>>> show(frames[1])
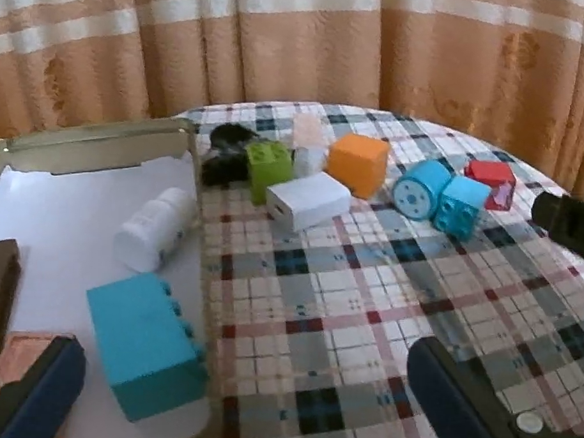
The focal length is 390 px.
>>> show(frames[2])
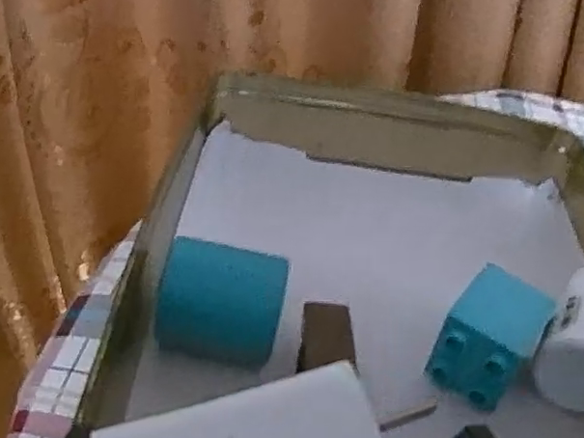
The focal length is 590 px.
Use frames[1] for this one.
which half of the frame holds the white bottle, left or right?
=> Left
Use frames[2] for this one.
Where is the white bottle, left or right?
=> Right
